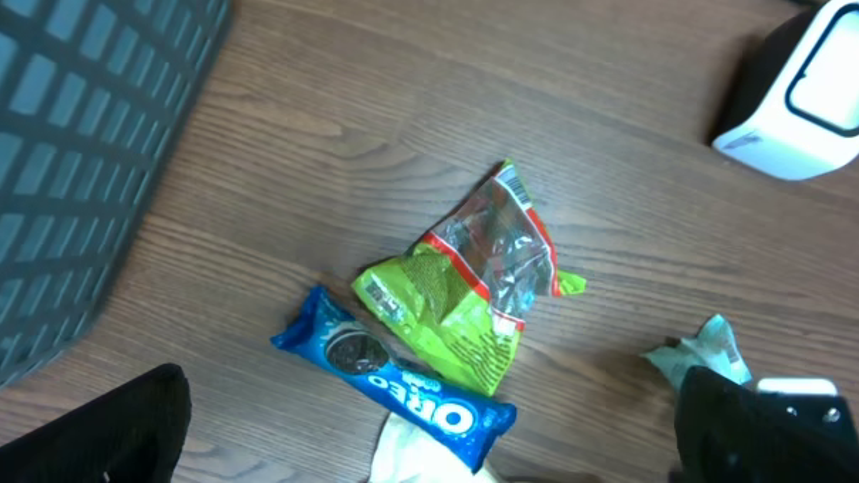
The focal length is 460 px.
Question: For the gripper to line itself up with the barcode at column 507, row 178, does it need to move left or right?
Answer: right

Question: To get to the snack bag at column 450, row 293, what vertical direction in the photo does the barcode need to move in?
Answer: down

Question: If the gripper were moved 400 mm forward, would its fingertips pass beyond the snack bag at column 450, row 293?
Answer: yes

Question: The blue Oreo pack left of the hand?
Answer: no

Question: Moving 600 mm along the pointing direction, do the gripper's fingertips overshoot the barcode?
Answer: yes

Question: Quick question: up or down in the image to get the gripper closer to the blue Oreo pack?
Answer: down

